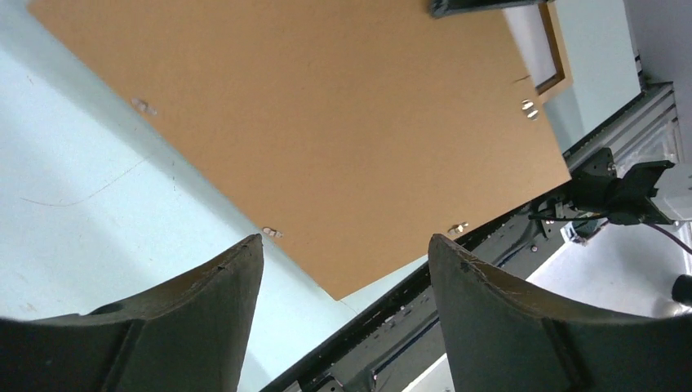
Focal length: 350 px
<question>Tell me how far into the scene the long thin scratch at pixel <140, 162> sits, measured from the camera.</question>
<answer>Somewhere near 35.7 cm.</answer>
<question>Can you see if the long thin scratch at pixel <140, 162> is left of the fingertips? Write 1 for yes and 0 for no.</question>
<answer>1</answer>
<question>In the left-right direction, how far is the brown backing board at pixel <337, 105> from the fingers?</question>
<answer>Probably 0.8 cm left.</answer>
<question>Given the gripper's current pointing direction, how far ahead of the fingertips is the brown backing board at pixel <337, 105>?</question>
<answer>Approximately 18.1 cm.</answer>
